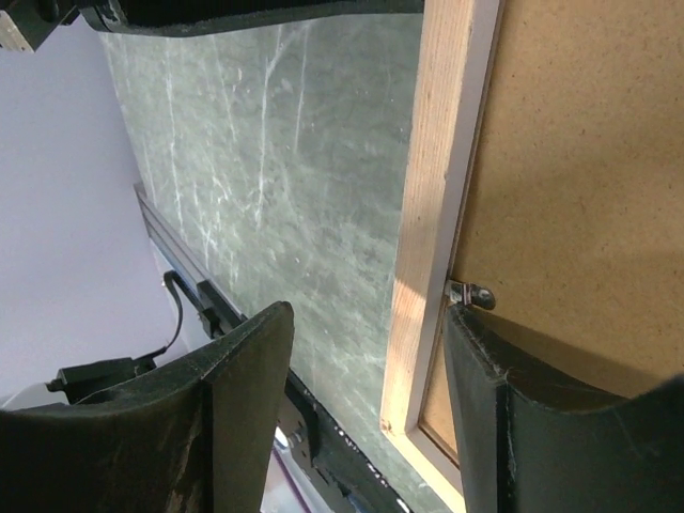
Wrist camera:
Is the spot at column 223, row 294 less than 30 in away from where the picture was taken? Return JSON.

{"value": true}

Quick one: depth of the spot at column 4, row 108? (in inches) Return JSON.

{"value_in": 18}

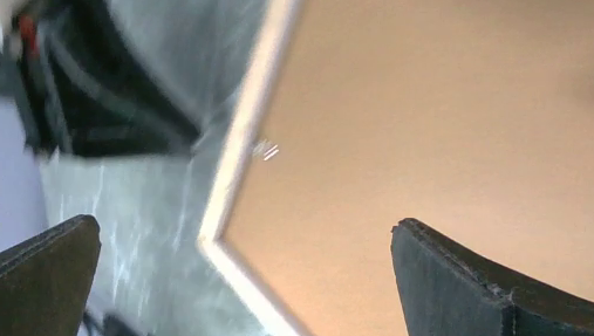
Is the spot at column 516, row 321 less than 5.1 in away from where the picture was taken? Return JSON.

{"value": true}

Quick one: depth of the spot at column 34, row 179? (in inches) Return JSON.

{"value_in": 26}

